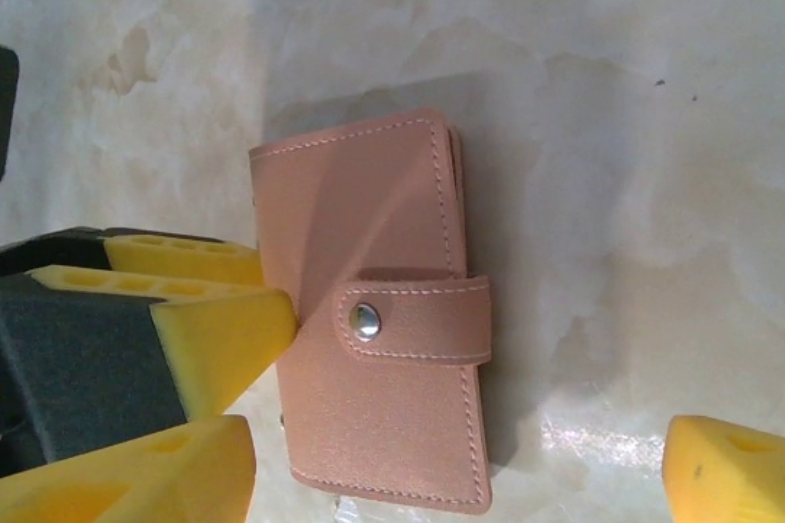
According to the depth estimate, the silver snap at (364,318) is 147 mm from the camera.
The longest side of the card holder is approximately 105 mm.
